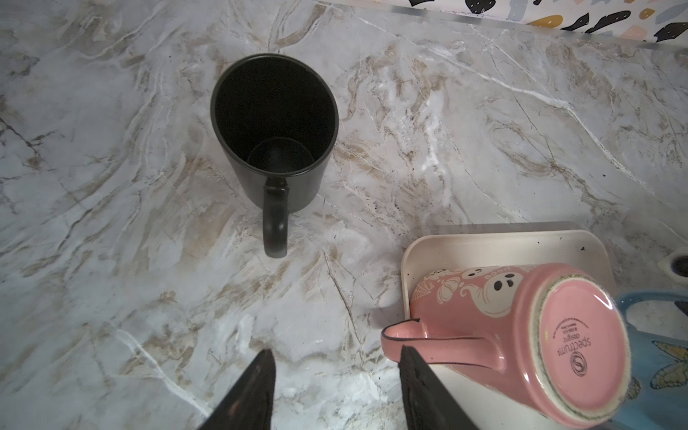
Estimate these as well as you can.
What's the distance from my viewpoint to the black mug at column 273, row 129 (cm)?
23.2 cm, roughly.
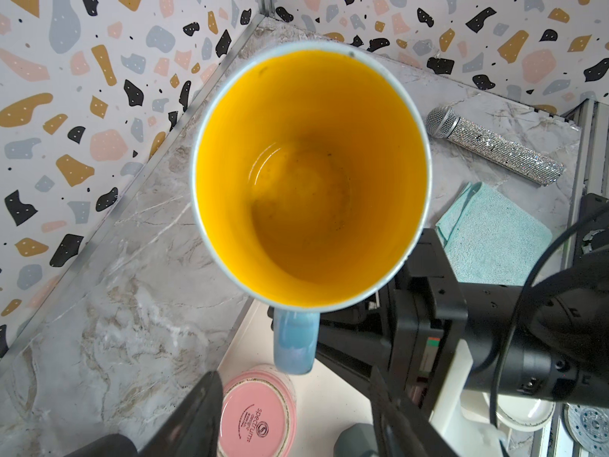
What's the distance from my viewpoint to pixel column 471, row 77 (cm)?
60.3 cm, roughly.
